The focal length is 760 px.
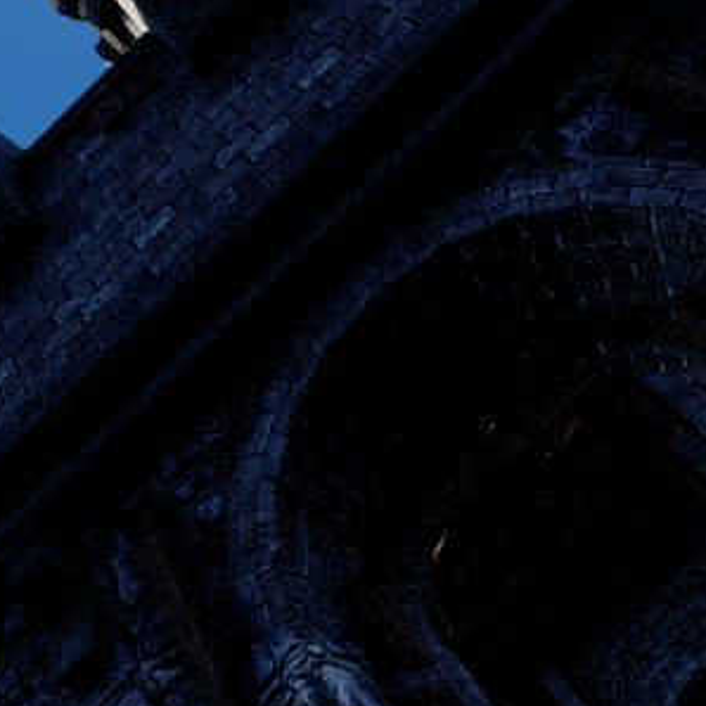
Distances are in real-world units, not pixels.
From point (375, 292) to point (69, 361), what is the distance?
6.56 feet

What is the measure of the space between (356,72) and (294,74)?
502 mm

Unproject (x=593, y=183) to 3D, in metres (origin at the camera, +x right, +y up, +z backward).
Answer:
(1.23, 0.90, -4.06)

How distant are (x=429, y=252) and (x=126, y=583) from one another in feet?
8.47

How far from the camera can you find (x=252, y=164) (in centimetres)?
475

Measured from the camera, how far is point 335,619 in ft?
13.7

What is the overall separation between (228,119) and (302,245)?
1.35 metres

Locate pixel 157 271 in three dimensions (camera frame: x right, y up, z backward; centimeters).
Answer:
(-126, 53, -470)

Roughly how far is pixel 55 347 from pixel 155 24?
2.47 metres

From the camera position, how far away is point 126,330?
449 centimetres

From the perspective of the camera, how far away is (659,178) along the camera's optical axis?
390 centimetres

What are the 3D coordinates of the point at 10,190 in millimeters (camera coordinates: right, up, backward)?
(-2573, 1220, -5392)

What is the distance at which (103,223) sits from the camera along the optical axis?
5.20 m

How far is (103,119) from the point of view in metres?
5.68

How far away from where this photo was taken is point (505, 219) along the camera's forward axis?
4212mm

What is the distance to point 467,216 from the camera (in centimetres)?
432

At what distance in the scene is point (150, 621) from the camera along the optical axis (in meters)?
4.17

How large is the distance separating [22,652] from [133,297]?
7.34 feet
